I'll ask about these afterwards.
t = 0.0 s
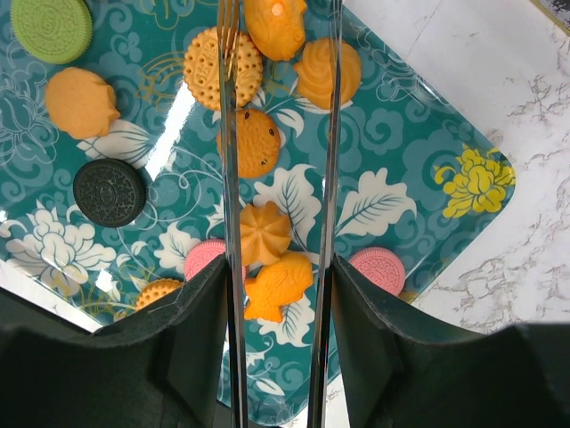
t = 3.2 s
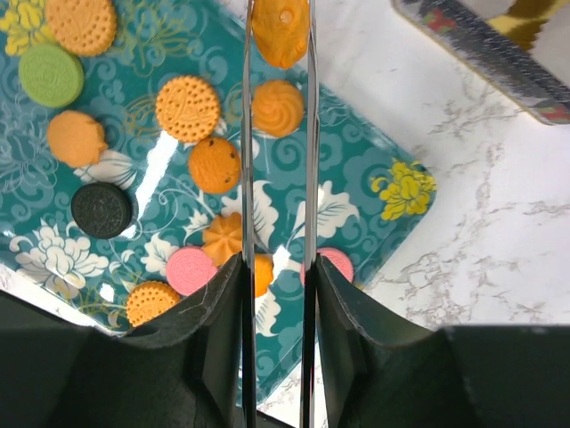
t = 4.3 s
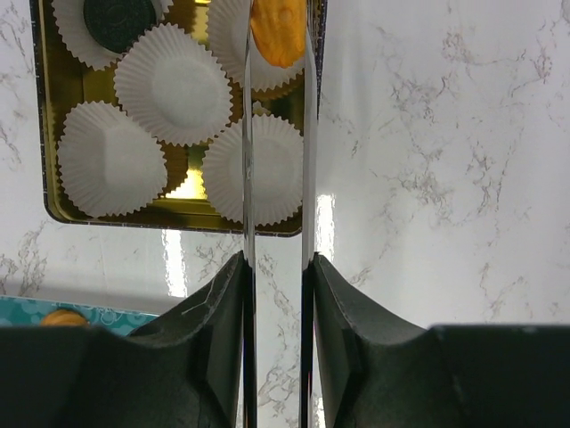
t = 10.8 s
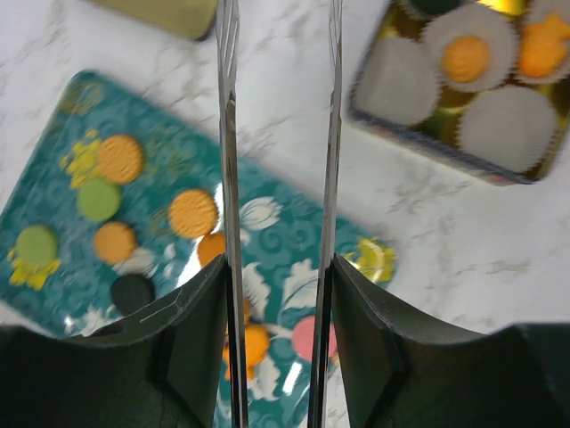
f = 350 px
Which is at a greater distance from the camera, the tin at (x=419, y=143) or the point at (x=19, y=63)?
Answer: point at (x=19, y=63)
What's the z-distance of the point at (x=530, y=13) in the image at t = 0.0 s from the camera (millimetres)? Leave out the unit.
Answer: 212
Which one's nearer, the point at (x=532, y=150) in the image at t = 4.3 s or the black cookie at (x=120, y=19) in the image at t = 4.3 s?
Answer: black cookie at (x=120, y=19) in the image at t = 4.3 s
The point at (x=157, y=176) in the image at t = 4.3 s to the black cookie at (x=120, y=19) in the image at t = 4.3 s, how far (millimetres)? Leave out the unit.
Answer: 106
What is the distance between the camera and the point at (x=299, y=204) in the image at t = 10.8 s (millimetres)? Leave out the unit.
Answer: 340
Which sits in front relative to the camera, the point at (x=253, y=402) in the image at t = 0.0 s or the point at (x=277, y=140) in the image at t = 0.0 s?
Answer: point at (x=277, y=140) in the image at t = 0.0 s
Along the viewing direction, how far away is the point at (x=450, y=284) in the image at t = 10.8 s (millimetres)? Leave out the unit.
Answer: 329
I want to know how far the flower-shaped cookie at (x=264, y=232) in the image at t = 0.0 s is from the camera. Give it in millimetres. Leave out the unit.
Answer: 224
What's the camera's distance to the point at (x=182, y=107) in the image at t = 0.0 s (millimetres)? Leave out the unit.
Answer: 222
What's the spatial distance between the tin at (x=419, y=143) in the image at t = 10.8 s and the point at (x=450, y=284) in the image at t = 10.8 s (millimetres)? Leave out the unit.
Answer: 140
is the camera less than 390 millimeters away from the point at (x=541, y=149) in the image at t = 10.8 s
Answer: yes
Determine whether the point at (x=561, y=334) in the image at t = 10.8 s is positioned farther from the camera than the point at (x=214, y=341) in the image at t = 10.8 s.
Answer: no
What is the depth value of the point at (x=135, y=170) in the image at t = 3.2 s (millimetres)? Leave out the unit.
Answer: 277
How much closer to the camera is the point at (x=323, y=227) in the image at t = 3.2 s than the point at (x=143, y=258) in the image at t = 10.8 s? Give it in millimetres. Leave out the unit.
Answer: 71
